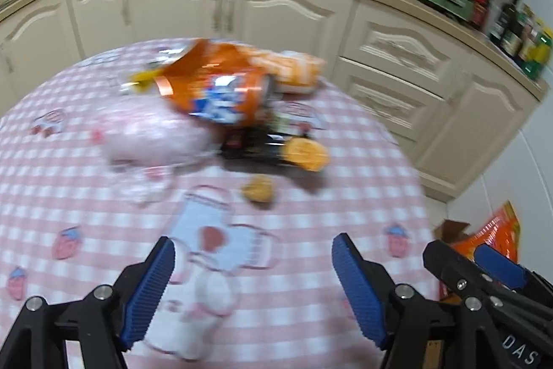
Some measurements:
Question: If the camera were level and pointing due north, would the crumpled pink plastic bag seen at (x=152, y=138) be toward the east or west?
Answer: west

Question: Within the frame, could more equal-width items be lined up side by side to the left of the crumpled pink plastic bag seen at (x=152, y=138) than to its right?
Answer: no

